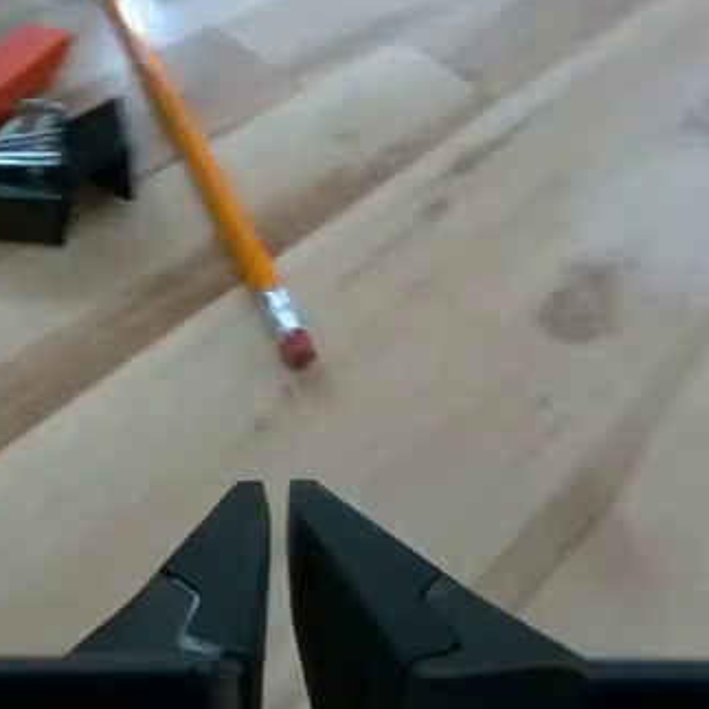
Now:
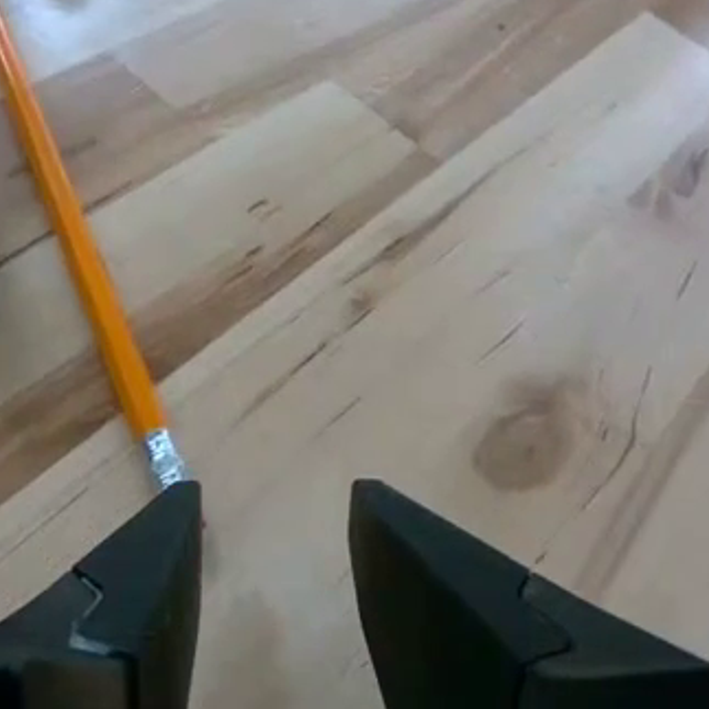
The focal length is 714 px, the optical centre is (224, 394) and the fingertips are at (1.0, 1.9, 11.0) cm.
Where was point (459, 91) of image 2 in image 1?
[515, 45]
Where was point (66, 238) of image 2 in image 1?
[194, 157]
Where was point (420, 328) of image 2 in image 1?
[488, 223]
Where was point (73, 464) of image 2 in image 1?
[204, 319]
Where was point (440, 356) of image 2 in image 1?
[505, 244]
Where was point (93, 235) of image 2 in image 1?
[215, 154]
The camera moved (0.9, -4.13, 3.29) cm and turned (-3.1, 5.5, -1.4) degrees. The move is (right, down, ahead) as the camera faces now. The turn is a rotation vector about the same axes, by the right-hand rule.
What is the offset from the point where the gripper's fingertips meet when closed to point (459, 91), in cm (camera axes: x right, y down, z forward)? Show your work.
Match in image 1: (515, 45)
Lens distortion: small
Without the rotation = (515, 45) rotated by (3.1, -5.5, 1.4) degrees = (453, 15)
Disparity in y = 15 - 91 = -76 px
Pixels from centre = 15 - 394 = -379 px
Depth = (focal length * move down - pixels from centre * move ahead) / disparity = (714 * (-4.13) - (-379) * 3.29) / (-76) = (-2948.82 - (-1246.91)) / (-76) = -1701.91 / (-76) = 22.4 cm
Right of the camera ≈ 7.5 cm
Down from the camera ≈ -9.6 cm
Offset = (right, down, depth) - fingertips = (7.5, -9.6, 22.4) - (1.0, 1.9, 11.0) = (6.5, -11.5, 11.4) cm
Between the fingers? no
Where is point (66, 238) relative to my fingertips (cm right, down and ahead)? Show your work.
Match in image 1: (194, 157)
Lens distortion: small
Without the rotation = (194, 157) rotated by (3.1, -5.5, 1.4) degrees = (130, 110)
Disparity in y = 110 - 238 = -128 px
Pixels from centre = 110 - 394 = -284 px
Depth = (focal length * move down - pixels from centre * move ahead) / disparity = (714 * (-4.13) - (-284) * 3.29) / (-128) = (-2948.82 - (-934.36)) / (-128) = -2014.46 / (-128) = 15.7 cm
Right of the camera = (x - centre x) * depth / focal length = (66 - 224) * 15.7 / 714 = -3.5 cm
Down from the camera = (y - centre y) * depth / focal length = (238 - 394) * 15.7 / 714 = -3.4 cm
Offset = (right, down, depth) - fingertips = (-3.5, -3.4, 15.7) - (1.0, 1.9, 11.0) = (-4.5, -5.3, 4.7) cm
Between the fingers? no
